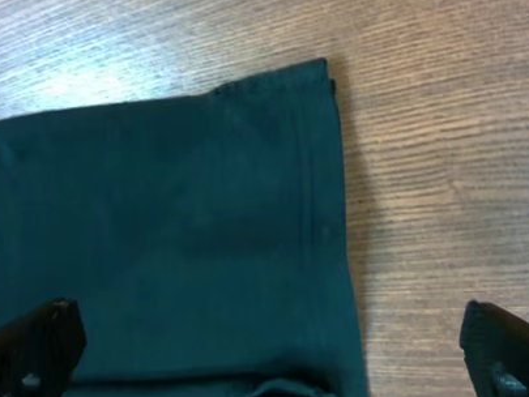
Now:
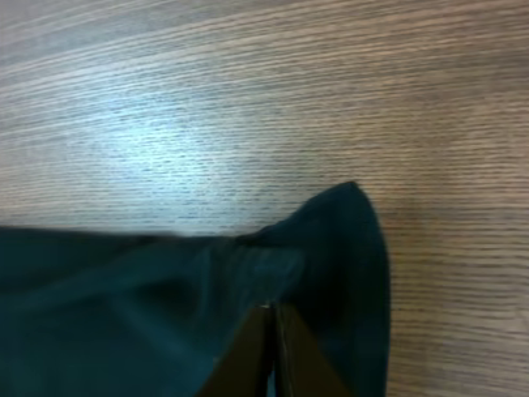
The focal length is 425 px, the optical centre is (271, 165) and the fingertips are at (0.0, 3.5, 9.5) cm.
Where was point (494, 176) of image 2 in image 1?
[409, 55]
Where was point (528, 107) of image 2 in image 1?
out of view
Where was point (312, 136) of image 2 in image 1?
[229, 50]
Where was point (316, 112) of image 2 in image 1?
[229, 24]
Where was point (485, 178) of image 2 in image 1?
[400, 58]
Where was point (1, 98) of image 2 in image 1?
out of view
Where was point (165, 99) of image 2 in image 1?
[77, 41]
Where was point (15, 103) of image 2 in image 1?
out of view
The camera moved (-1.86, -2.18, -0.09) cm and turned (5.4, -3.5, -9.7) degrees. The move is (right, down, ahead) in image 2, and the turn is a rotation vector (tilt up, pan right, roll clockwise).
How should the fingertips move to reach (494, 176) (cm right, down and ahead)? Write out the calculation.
In image 1: (409, 55)
Lens distortion: small
With the camera's turn undone = (409, 55) rotated by (-5.4, 3.5, 9.7) degrees = (449, 122)
Shift in y = 122 - 176 = -54 px
Pixels from centre = 122 - 165 = -43 px
Depth = (focal length * move down - pixels from centre * move ahead) / shift = (425 * (-2.18) - (-43) * (-0.09)) / (-54) = (-926.5 - 3.87) / (-54) = -930.37 / (-54) = 17.2 cm
Right of the camera = (x - centre x) * depth / focal length = (494 - 271) * 17.2 / 425 = 9.0 cm
Down from the camera = (y - centre y) * depth / focal length = (176 - 165) * 17.2 / 425 = 0.4 cm
From the fingertips = (right, down, depth) - fingertips = (9.0, 0.4, 17.2) - (0.0, 3.5, 9.5) = (9.0, -3.1, 7.7) cm
Between the fingers? no
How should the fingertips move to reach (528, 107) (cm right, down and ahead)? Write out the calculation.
In image 1: out of view, so can't triangulate
Estimated depth ≈ 16.4 cm
Right of the camera = (x - centre x) * depth / focal length = (528 - 271) * 16.4 / 425 = 9.9 cm
Down from the camera = (y - centre y) * depth / focal length = (107 - 165) * 16.4 / 425 = -2.2 cm
From the fingertips = (right, down, depth) - fingertips = (9.9, -2.2, 16.4) - (0.0, 3.5, 9.5) = (9.9, -5.7, 6.9) cm
Between the fingers? no
